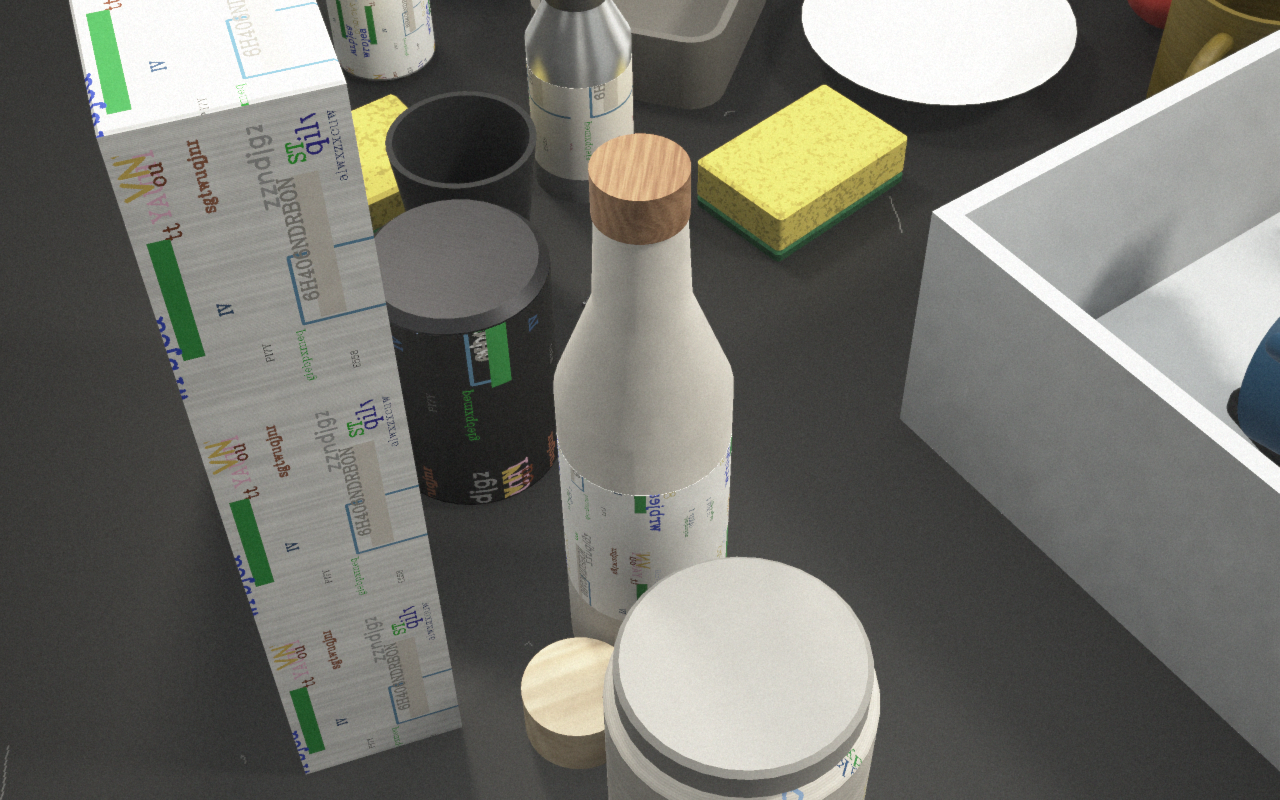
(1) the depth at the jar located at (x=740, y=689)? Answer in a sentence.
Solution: The jar located at (x=740, y=689) is at a depth of 512 millimetres.
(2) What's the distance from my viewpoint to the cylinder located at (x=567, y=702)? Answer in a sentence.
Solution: From where the picture was taken, the cylinder located at (x=567, y=702) is about 603 millimetres away.
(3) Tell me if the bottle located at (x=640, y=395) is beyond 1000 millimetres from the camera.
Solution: No
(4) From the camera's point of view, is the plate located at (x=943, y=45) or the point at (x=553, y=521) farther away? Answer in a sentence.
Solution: Of the point at (x=553, y=521) and the plate located at (x=943, y=45), the one farther from the camera is the plate located at (x=943, y=45).
